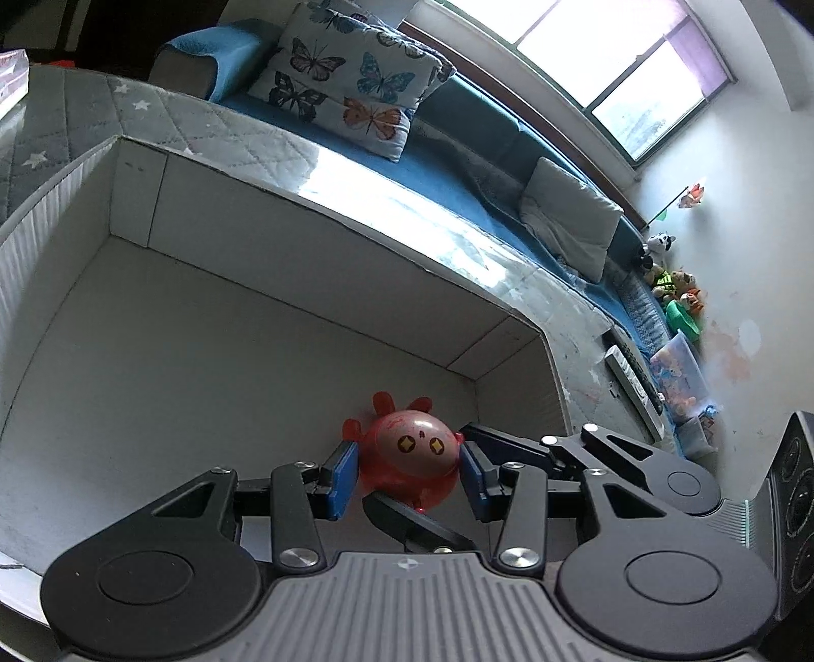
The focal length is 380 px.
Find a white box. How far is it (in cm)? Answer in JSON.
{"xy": [191, 318], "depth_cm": 16.9}
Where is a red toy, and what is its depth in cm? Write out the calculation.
Location: (408, 451)
Edge pixels: (376, 418), (446, 497)
Apparent span = sqrt((446 - 376)^2 + (497 - 418)^2) = 106 px
Physical span ≈ 4.2 cm
Depth = focal length * physical span / apparent span = 380 * 4.2 / 106 = 15.1 cm
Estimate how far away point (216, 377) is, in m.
0.164
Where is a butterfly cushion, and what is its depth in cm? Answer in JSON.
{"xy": [349, 77], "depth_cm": 102.9}
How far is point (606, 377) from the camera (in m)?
0.452
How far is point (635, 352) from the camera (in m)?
0.579
